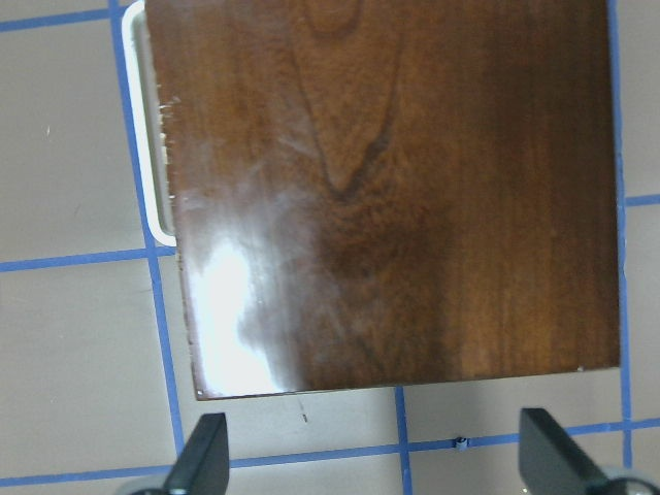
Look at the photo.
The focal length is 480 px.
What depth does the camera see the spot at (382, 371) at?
about 9.5 in
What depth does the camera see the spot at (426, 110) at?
about 8.7 in
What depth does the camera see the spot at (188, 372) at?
about 20.6 in
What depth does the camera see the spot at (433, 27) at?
about 8.5 in
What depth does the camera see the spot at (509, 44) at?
about 8.5 in
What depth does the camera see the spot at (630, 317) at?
about 20.3 in
